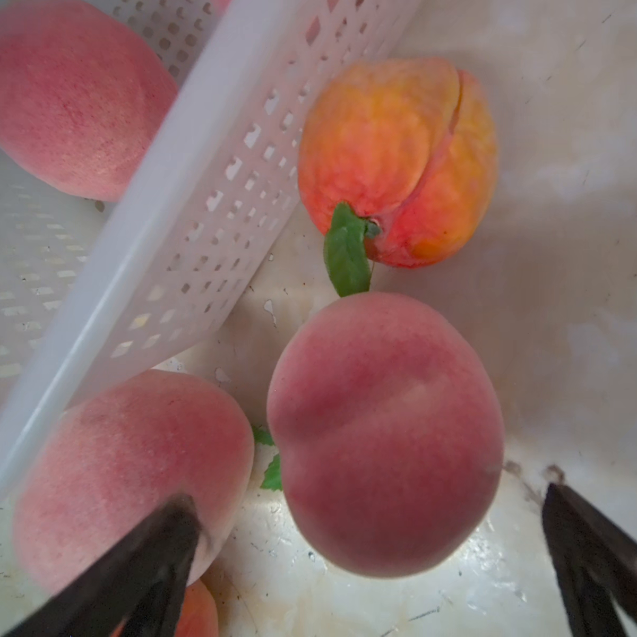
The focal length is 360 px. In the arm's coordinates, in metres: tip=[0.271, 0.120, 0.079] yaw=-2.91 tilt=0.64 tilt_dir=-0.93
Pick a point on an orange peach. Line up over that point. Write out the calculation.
Orange peach: pixel (399, 140)
Where the gripper would land: (372, 510)
Error right in the picture ~ 0.007 m
Error up in the picture ~ 0.098 m
Picture right, in the arm's axes = (cos(yaw), sin(yaw)) = (cos(-2.91), sin(-2.91)) = (-0.973, -0.230)
Picture up, in the arm's axes = (-sin(yaw), cos(yaw)) = (0.230, -0.973)
Move = error right * picture right + error up * picture up = 0.007 * (-0.973, -0.230) + 0.098 * (0.230, -0.973) = (0.016, -0.097) m
New position = tip + move = (0.271, 0.120) + (0.016, -0.097) = (0.287, 0.023) m
Length of the move = sqrt(0.016**2 + (-0.097)**2) = 0.098 m
Lined up before moving (within 0.02 m)? 0.098 >= 0.02, so no
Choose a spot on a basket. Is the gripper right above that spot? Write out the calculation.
Basket: pixel (32, 301)
Where the gripper would land: (372, 510)
Error right in the picture ~ -0.152 m
Error up in the picture ~ 0.058 m
Picture right, in the arm's axes = (cos(yaw), sin(yaw)) = (cos(-2.91), sin(-2.91)) = (-0.973, -0.230)
Picture up, in the arm's axes = (-sin(yaw), cos(yaw)) = (0.230, -0.973)
Move = error right * picture right + error up * picture up = -0.152 * (-0.973, -0.230) + 0.058 * (0.230, -0.973) = (0.161, -0.021) m
New position = tip + move = (0.271, 0.120) + (0.161, -0.021) = (0.432, 0.099) m
Length of the move = sqrt(0.161**2 + (-0.021)**2) = 0.162 m
Lined up (within 0.02 m)? 0.162 >= 0.02, so no
